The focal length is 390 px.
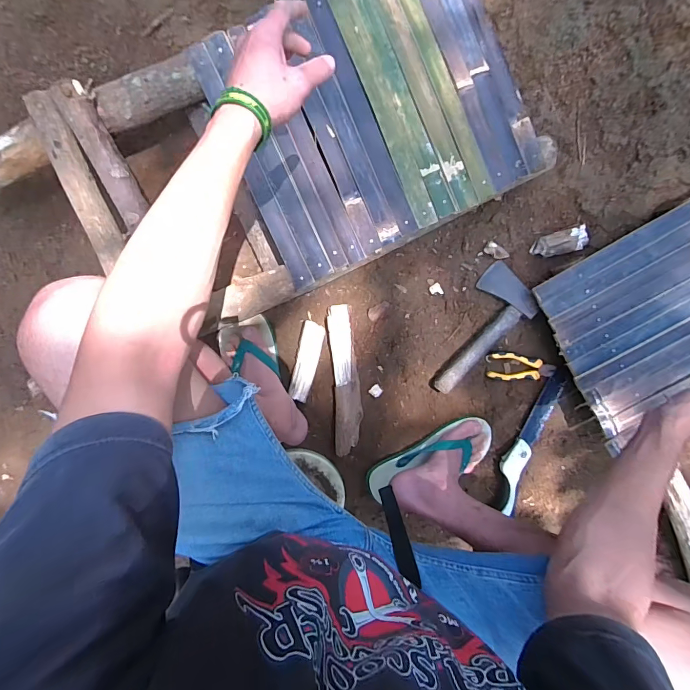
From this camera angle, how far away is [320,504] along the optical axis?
0.505 m

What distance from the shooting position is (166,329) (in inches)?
11.70

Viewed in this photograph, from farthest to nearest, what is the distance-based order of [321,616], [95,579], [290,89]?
[290,89], [321,616], [95,579]

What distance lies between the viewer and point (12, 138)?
0.592 meters

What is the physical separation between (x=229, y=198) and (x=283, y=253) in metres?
0.288

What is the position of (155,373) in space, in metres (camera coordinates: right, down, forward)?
(-0.138, 0.020, 0.281)

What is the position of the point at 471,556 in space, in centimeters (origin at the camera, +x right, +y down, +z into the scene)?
(17.0, 28.3, 51.8)

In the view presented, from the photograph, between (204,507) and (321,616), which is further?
(204,507)

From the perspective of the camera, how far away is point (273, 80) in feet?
1.167

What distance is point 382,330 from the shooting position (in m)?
0.768

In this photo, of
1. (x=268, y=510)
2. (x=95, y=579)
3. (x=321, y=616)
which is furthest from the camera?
(x=268, y=510)

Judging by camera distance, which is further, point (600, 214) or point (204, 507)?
point (600, 214)

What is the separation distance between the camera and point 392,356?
77.2 centimetres

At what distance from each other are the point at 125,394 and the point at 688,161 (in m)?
1.000

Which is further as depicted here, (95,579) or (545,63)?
(545,63)

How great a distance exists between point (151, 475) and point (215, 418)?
0.172 meters

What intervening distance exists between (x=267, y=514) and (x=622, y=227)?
31.58 inches

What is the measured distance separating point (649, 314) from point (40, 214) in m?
1.120

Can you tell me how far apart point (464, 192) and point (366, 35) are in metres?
0.291

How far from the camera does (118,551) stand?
19.5 cm

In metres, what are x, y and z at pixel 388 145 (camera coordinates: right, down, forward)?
(0.070, -0.324, 0.628)

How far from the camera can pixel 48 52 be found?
693mm

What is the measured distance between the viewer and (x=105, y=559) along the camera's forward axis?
190 millimetres
